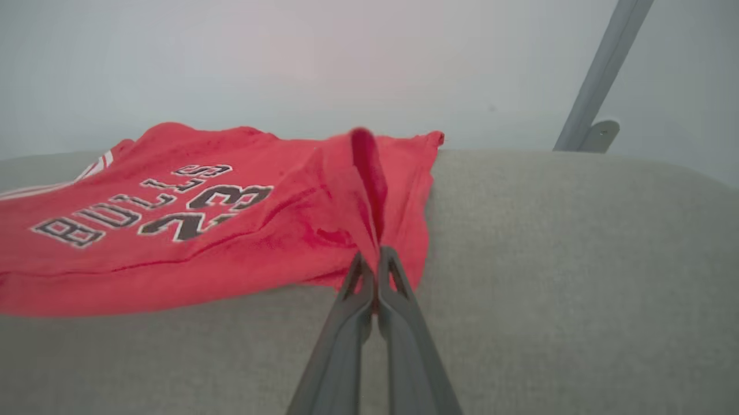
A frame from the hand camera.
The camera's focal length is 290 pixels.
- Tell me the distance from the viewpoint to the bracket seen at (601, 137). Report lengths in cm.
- 45.9 cm
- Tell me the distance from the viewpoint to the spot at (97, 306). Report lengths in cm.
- 20.5 cm
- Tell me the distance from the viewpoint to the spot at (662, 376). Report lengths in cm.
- 16.4 cm
